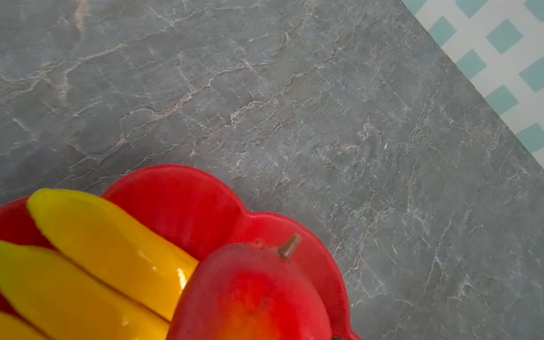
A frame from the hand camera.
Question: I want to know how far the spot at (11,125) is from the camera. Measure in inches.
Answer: It's about 8.8in away.

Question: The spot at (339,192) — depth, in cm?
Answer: The camera is 31.5cm from the spot at (339,192).

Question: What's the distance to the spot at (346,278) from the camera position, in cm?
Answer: About 28.0cm.

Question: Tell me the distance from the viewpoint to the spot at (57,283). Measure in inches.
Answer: 5.9in or so.

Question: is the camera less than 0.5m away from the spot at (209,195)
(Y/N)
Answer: Y.

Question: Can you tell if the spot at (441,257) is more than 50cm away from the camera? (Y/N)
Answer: N.

